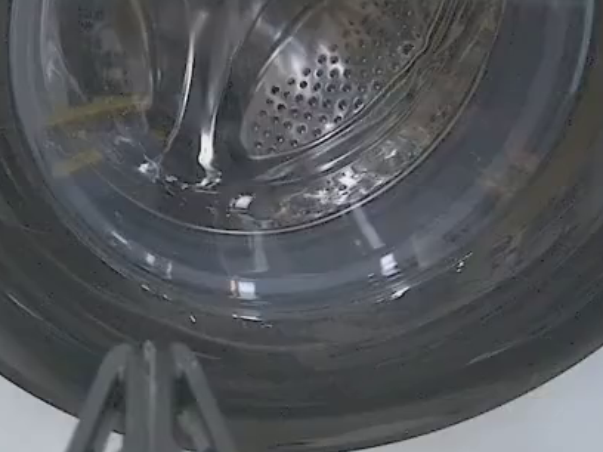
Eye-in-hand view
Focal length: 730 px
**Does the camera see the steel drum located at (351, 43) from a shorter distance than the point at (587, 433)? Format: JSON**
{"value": true}

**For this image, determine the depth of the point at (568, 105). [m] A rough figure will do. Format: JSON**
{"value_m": 0.44}

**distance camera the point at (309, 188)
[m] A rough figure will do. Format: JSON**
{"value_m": 0.49}

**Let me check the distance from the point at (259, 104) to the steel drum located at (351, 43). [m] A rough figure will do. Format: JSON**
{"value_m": 0.06}

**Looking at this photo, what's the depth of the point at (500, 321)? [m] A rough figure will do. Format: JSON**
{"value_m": 0.46}

